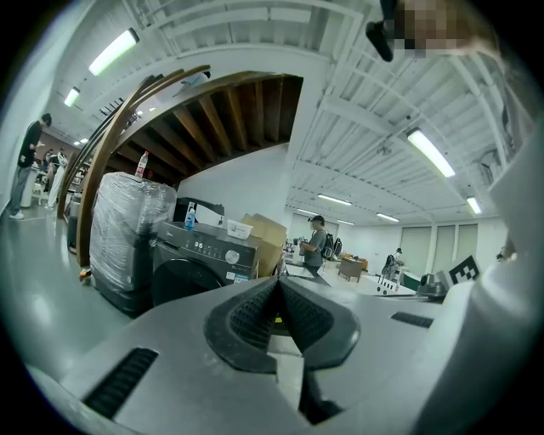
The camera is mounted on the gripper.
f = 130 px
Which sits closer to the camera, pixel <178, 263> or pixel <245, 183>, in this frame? pixel <178, 263>
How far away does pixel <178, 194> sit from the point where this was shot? about 1.91 m
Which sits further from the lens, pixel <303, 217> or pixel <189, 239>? pixel <303, 217>
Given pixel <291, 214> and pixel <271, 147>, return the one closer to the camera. pixel <271, 147>
